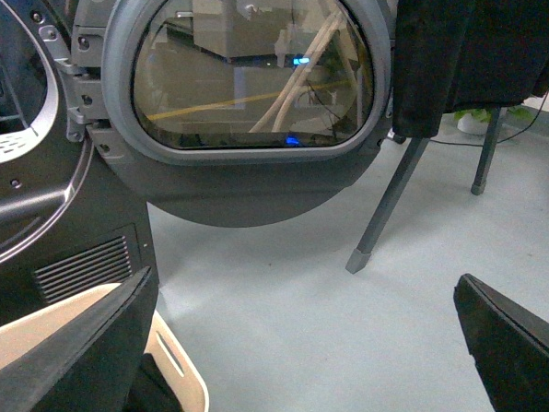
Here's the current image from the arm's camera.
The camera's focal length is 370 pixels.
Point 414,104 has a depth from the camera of 614 millimeters.
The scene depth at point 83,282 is 671 millimeters.
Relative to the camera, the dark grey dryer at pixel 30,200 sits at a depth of 558 millimeters.
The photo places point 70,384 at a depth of 63 millimeters.
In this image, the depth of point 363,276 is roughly 901 millimeters.
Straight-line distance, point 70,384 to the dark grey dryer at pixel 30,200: 602 millimeters.
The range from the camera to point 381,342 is 730 millimeters.
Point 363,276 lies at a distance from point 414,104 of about 445 millimeters.
